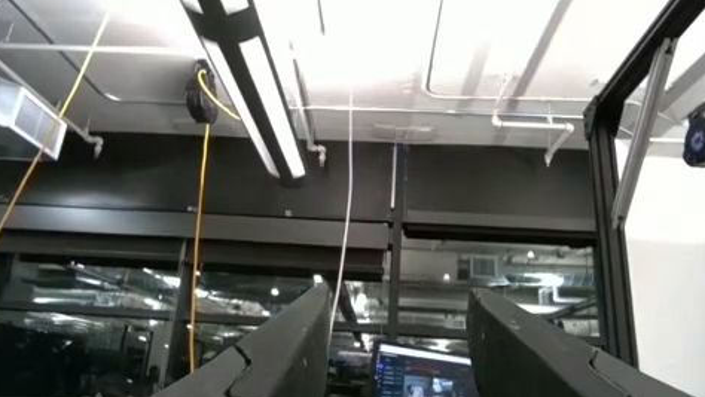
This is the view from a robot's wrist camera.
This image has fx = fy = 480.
the spot at pixel 394,20 depth:
2.45m
measured depth of the spot at pixel 543,146:
3.53m
the spot at pixel 362,48 distance from viewpoint:
2.65m
farther from camera (the spot at pixel 695,86 vs the spot at pixel 472,202):
the spot at pixel 472,202
the spot at pixel 446,256 camera range:
3.56m
depth at the spot at pixel 308,265:
3.43m
